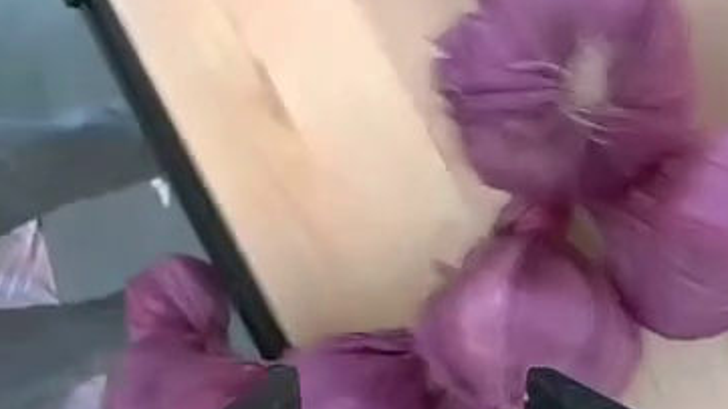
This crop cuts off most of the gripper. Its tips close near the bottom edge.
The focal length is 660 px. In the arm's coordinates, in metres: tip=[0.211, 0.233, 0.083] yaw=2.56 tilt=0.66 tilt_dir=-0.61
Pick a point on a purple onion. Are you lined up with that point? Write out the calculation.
Purple onion: at (529, 317)
Spot straight below the gripper: (489, 344)
Error right in the picture ≈ 0.005 m
Error up in the picture ≈ 0.006 m
Picture right, in the arm's axes = (cos(yaw), sin(yaw)) = (cos(2.56), sin(2.56)) = (-0.836, 0.549)
Picture up, in the arm's axes = (-sin(yaw), cos(yaw)) = (-0.549, -0.836)
Move = error right * picture right + error up * picture up = 0.005 * (-0.836, 0.549) + 0.006 * (-0.549, -0.836) = (-0.007, -0.002) m
Goal = tip + move = (0.211, 0.233) + (-0.007, -0.002) = (0.204, 0.231) m
Length of the move = sqrt((-0.007)^2 + (-0.002)^2) = 0.007 m
Lined up (within 0.02 m)? 0.007 < 0.02, so yes
